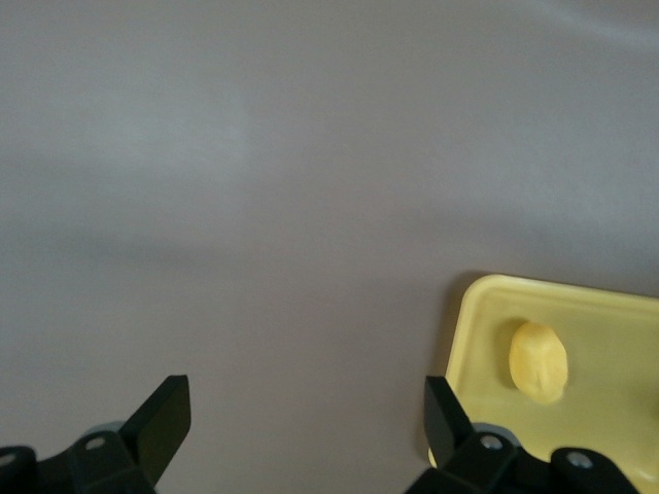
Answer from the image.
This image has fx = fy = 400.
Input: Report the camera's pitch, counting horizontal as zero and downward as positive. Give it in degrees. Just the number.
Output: 80
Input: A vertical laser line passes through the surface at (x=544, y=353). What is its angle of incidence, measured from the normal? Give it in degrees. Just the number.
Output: 17
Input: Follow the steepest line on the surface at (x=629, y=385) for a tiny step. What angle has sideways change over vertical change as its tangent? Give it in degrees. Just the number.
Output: 89
